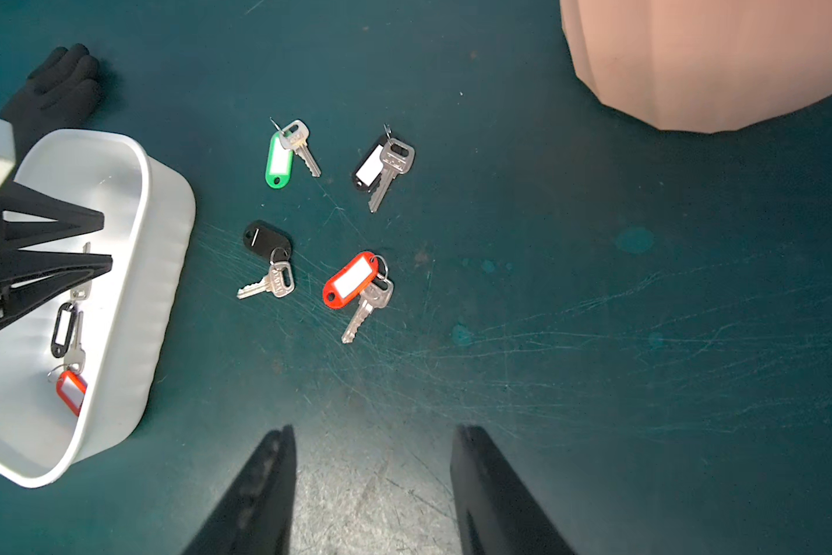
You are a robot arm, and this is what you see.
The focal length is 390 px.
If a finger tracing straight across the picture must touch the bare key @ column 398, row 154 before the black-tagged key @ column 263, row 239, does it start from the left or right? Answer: Right
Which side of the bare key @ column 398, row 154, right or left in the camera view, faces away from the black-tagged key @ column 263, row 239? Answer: Right
